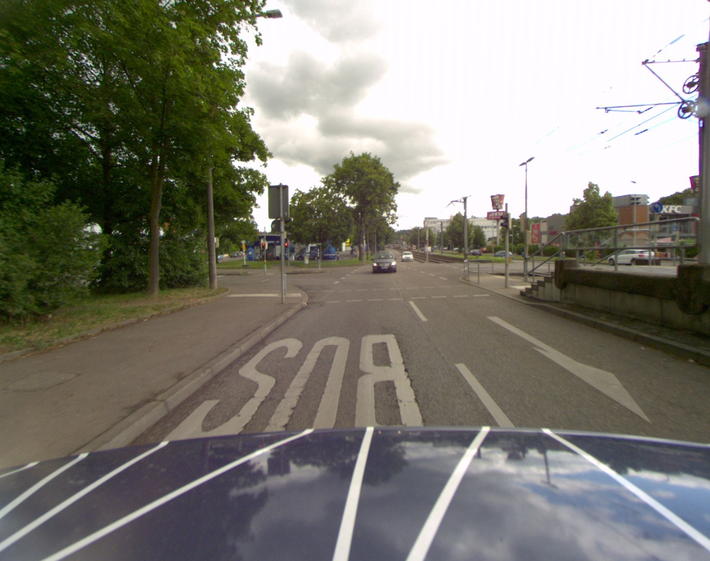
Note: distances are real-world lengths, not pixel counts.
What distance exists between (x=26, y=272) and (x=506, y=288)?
1293 cm

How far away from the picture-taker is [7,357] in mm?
5453

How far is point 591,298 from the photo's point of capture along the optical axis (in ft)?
23.1

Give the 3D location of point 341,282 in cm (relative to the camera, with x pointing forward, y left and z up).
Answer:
(1934, 67, -9)

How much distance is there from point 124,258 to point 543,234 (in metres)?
73.2

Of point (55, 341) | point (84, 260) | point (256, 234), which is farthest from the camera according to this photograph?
point (256, 234)

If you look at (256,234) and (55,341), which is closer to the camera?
(55,341)

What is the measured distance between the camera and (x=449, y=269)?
25.8 meters

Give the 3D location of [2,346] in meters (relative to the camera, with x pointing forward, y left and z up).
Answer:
(5.72, 5.48, -1.01)

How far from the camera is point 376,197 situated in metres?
42.0

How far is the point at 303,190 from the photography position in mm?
43635

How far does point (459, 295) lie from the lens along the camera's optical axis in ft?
38.8

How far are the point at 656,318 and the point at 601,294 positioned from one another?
122 cm

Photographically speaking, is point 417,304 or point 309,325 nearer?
point 309,325

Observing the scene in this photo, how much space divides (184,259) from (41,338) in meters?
7.45

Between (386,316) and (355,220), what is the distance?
41.5 meters

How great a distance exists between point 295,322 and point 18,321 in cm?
511

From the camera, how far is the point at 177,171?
10.9 m

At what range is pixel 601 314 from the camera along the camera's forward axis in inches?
265

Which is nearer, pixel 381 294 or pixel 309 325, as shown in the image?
pixel 309 325

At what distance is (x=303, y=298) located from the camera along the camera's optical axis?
13.3 m

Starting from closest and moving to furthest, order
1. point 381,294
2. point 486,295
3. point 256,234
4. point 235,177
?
1. point 486,295
2. point 381,294
3. point 235,177
4. point 256,234

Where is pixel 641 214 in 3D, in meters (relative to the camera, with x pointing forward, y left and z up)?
(46.72, -41.42, 9.48)
